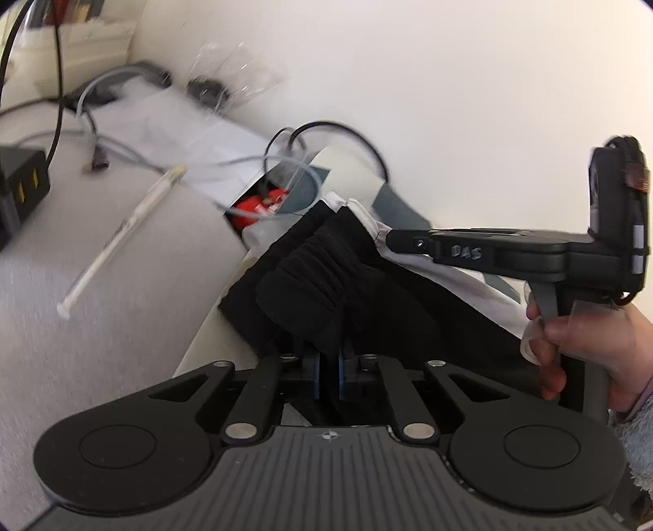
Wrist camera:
Measure the straight-line distance from the surface at <355, 467> to the surface at <533, 136>.
=> 42.5 cm
Estimate the distance from the camera to the surface at <533, 136>.
=> 30.9 cm
Is it more than 15 cm from the camera to the surface at <298, 72>?
=> Yep
Is the distance from the camera to the surface at <425, 180> greater than the distance to the surface at <244, 391>?
=> Yep
Camera distance of the surface at <224, 212>?
=> 22.7 cm
Depth to the surface at <203, 183>, please.
=> 22.8 cm
Measure the straight-line distance from the surface at <203, 183> to the surface at <425, 180>.
=> 27.9 cm
depth from camera for the surface at <355, 467>
=> 4.9 cm
